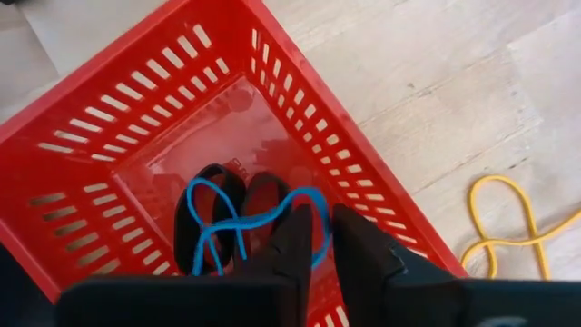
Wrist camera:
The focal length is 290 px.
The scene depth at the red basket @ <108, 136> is 12.7 centimeters.
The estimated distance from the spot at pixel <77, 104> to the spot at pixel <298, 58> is 7.9 centimeters.
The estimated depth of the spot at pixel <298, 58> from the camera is 9.6 centimeters.
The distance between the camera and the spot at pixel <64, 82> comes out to 9.5 centimeters.
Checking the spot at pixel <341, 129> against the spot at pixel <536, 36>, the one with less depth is the spot at pixel <341, 129>.
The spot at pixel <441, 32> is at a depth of 15.7 centimeters.
